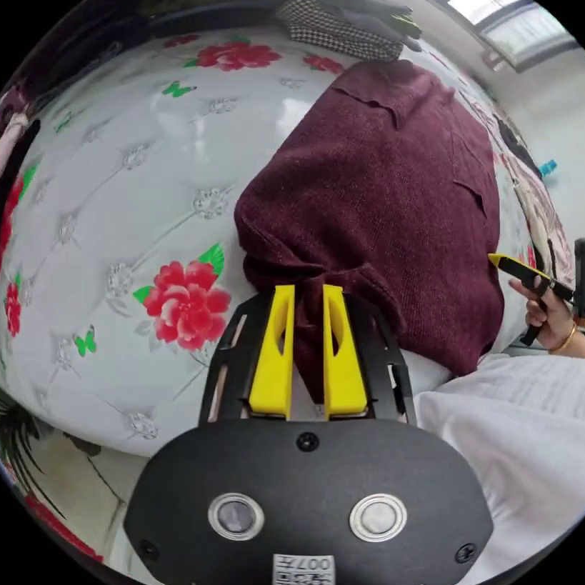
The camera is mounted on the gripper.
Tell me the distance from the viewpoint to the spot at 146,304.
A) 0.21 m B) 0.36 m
A)
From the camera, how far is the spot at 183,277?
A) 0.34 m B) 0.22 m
B)
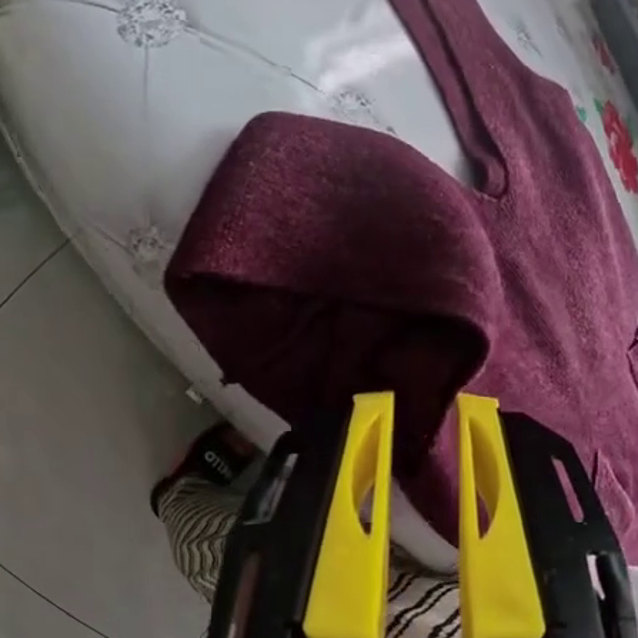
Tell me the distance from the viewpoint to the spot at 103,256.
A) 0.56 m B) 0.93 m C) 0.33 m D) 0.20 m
D)
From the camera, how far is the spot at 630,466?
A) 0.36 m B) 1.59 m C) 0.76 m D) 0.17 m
A)
